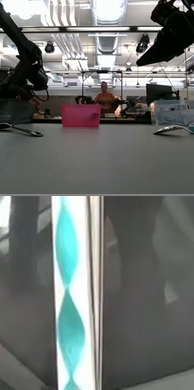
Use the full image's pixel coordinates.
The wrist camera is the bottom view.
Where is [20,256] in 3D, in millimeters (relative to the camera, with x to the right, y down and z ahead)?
(-24, -11, 128)

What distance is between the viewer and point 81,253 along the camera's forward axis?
0.094m

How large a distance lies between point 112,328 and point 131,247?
0.035 m

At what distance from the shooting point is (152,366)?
0.163m

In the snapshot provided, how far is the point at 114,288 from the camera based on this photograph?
13.7cm

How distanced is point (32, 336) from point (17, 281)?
0.027m

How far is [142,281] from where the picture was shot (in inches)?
5.32

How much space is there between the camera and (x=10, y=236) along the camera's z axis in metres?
0.123

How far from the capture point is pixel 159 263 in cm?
13.1

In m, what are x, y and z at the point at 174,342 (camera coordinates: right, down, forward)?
(0.027, 0.018, 0.153)

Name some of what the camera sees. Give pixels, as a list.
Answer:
- patterned spoon [64,270]

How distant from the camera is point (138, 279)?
13.4cm

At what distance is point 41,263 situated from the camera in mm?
130
